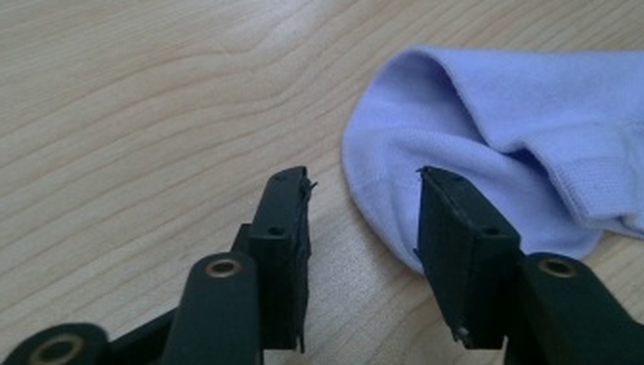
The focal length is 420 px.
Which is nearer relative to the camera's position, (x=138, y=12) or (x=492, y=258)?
(x=492, y=258)

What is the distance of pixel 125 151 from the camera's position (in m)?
0.132

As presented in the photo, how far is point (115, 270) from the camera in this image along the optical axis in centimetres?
11.3

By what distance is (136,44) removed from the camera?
15.5 cm

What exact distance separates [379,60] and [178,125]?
76mm

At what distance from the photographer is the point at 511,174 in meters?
0.124

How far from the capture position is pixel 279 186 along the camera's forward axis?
0.302 feet

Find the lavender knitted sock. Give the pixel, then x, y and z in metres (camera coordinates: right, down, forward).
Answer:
(528, 130), at (0.064, -0.016, 0.129)

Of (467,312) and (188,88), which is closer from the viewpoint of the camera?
(467,312)

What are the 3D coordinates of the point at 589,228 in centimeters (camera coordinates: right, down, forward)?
(7.6, 1.3, 11.7)

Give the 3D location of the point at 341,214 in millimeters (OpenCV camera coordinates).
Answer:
(6, 10, 123)

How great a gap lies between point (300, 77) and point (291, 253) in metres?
0.091

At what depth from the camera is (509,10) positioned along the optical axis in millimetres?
172

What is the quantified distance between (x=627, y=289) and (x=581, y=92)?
0.208 ft

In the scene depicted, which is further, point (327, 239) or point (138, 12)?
point (138, 12)

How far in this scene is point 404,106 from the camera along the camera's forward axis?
140 millimetres

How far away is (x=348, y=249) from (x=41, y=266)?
0.085 metres

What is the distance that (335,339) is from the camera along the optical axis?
0.106 metres
